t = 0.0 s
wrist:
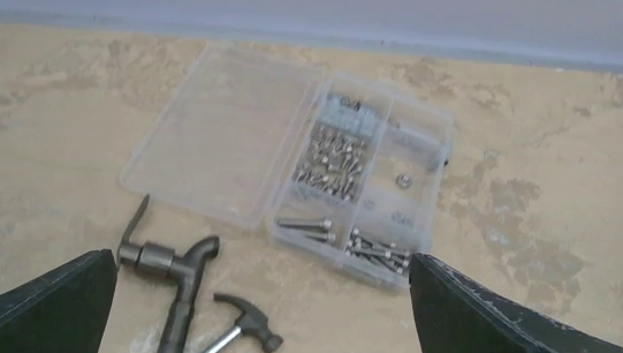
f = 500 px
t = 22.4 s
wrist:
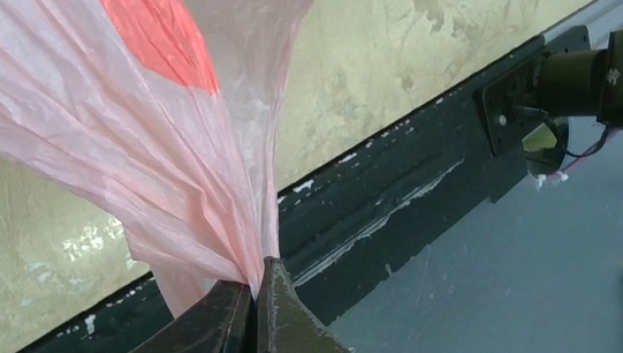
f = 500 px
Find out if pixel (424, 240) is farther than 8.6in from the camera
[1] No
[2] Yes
[2] Yes
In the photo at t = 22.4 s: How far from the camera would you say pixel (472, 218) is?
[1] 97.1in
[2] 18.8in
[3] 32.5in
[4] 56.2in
[2] 18.8in
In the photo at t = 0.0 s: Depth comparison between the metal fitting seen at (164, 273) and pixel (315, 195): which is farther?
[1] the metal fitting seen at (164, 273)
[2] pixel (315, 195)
[2] pixel (315, 195)
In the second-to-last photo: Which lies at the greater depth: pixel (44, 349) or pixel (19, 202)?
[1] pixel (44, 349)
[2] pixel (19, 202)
[2] pixel (19, 202)
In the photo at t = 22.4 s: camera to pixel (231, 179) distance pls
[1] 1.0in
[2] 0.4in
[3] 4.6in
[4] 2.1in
[3] 4.6in
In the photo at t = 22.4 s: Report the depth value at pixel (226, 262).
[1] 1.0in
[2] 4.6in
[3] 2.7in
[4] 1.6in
[2] 4.6in
